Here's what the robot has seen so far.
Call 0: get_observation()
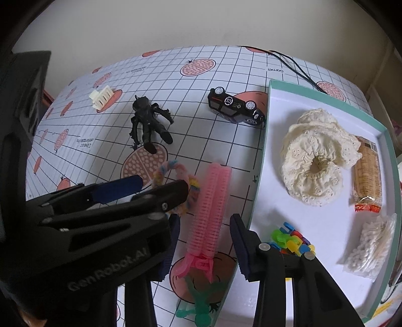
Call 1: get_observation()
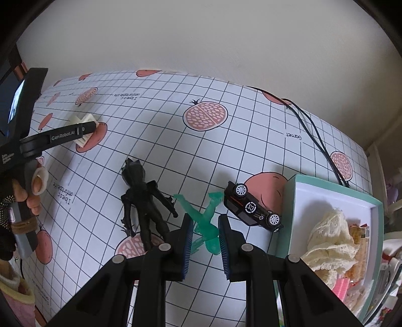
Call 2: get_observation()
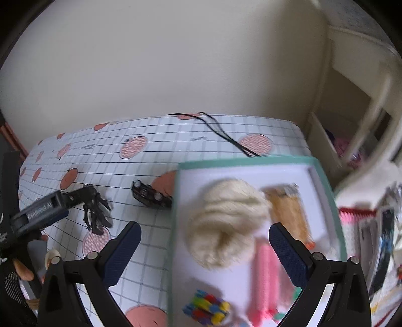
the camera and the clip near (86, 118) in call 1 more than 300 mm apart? no
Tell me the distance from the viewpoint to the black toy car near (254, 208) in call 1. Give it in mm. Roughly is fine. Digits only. 139
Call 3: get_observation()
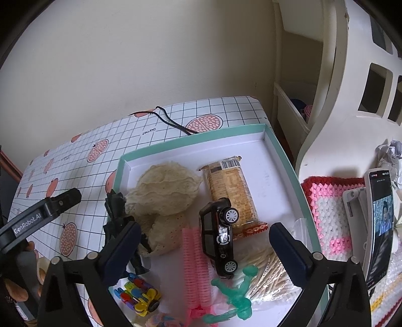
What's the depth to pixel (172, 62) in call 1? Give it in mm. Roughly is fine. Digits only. 314
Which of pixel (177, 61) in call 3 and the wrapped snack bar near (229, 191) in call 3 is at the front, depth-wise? wrapped snack bar near (229, 191) in call 3
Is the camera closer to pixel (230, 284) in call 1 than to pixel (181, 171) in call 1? yes
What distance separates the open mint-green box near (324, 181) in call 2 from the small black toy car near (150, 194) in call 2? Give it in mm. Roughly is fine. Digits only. 265
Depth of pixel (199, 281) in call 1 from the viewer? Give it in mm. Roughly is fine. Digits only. 137
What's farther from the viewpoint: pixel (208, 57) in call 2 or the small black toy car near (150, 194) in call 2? pixel (208, 57) in call 2
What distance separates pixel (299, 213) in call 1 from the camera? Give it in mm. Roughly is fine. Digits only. 162
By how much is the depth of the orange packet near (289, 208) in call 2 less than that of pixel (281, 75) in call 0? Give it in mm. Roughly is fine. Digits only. 27
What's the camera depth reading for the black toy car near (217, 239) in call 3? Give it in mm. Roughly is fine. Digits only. 114
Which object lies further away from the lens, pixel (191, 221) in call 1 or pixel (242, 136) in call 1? pixel (242, 136) in call 1
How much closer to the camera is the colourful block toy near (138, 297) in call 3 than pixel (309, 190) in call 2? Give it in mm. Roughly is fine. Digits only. 107
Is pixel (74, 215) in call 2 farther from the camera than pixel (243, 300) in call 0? yes
